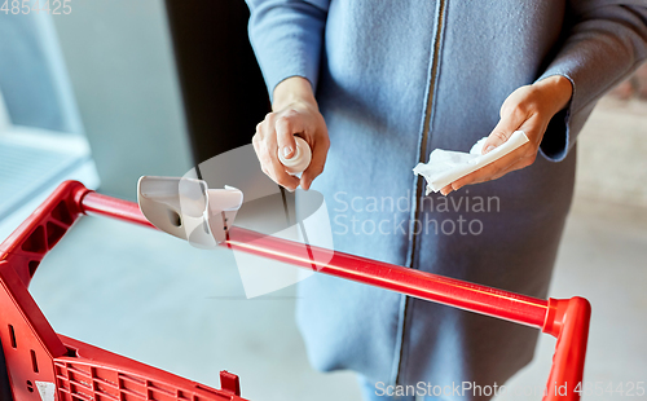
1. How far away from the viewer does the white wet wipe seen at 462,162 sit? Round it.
0.78 meters
